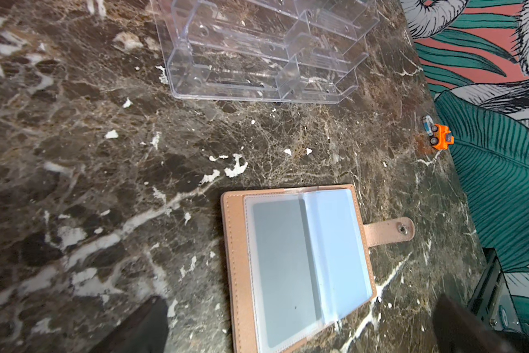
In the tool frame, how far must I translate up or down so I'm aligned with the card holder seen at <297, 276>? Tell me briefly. The gripper should go 79 mm down.
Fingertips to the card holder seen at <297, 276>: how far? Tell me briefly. approx 113 mm
